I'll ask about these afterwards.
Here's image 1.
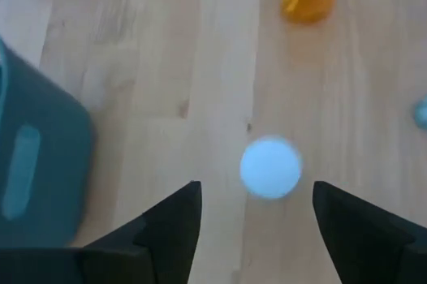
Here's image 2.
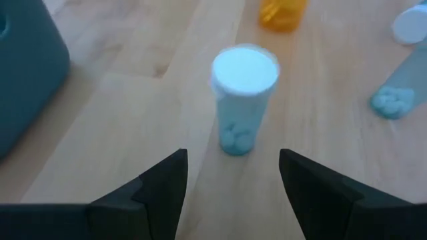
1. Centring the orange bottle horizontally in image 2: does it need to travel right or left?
left
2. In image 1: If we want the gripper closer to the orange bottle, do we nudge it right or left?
right
